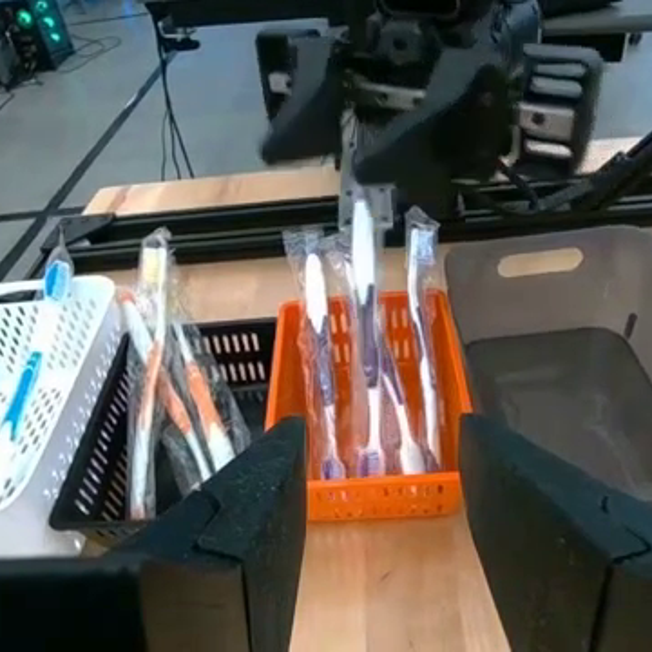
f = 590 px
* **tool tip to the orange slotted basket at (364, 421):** 232 mm
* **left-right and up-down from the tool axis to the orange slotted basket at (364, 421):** right: 12 mm, down: 109 mm
